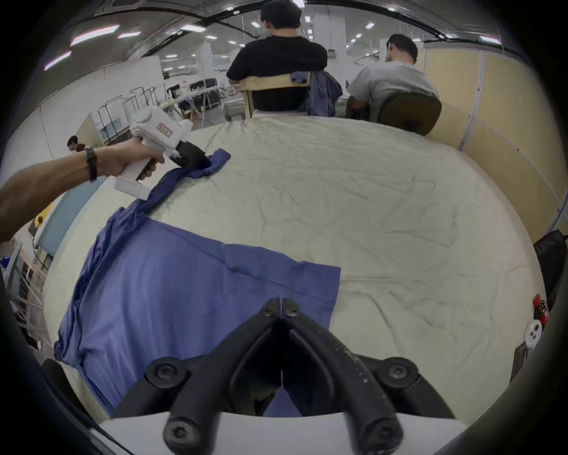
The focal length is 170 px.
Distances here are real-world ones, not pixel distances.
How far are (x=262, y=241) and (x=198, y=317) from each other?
0.126 metres

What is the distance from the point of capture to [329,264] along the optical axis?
0.192 metres

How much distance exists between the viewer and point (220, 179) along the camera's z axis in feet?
1.096

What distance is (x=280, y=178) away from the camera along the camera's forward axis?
31.5 cm

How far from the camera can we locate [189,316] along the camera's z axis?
156 millimetres

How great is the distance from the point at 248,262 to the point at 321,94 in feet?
3.125

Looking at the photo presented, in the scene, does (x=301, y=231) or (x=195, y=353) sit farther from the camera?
(x=301, y=231)

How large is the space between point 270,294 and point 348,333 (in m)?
0.092

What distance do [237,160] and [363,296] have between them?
0.389 metres

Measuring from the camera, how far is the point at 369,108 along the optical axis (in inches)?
29.93

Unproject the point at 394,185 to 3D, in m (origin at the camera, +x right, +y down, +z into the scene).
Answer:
(0.222, -0.086, 0.283)

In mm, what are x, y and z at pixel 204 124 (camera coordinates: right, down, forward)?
(-1850, -2393, 3112)

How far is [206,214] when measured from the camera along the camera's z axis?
0.268 metres

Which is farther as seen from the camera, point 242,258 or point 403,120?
point 403,120

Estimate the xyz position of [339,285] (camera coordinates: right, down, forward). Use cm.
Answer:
(6.1, 6.4, 17.4)

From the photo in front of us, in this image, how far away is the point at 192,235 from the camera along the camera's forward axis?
23.6 cm

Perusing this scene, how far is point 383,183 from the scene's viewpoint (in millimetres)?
287

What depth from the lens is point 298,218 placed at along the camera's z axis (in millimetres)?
244

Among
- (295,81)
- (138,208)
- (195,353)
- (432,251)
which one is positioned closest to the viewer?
(195,353)

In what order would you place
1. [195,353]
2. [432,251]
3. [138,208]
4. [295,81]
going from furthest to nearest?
[295,81] > [138,208] > [432,251] > [195,353]

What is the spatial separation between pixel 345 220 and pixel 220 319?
20.7cm

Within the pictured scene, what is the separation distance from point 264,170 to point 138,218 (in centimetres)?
29.3

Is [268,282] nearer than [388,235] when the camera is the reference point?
Yes
